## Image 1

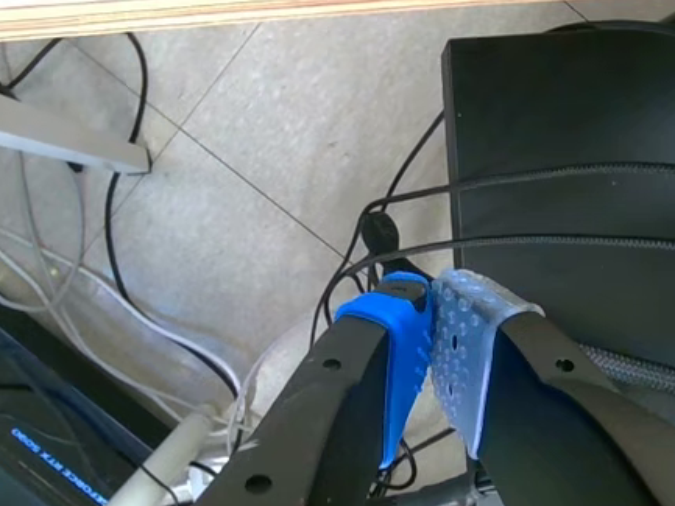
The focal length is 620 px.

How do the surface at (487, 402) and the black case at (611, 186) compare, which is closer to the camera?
The surface at (487, 402)
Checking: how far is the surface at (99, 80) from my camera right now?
0.846m
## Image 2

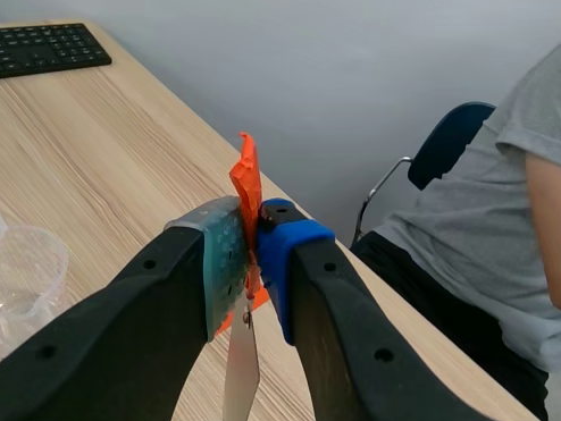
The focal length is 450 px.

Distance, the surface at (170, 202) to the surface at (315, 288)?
0.509m
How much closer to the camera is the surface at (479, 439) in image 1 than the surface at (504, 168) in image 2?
0.589m
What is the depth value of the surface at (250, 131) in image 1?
0.840m
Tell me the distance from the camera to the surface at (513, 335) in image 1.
0.093m
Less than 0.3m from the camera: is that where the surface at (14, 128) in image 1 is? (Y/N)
N
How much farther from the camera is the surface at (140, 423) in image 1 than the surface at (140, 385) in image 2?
0.734m
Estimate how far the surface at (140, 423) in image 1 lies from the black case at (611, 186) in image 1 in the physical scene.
0.687m
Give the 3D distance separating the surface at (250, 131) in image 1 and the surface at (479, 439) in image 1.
0.773m
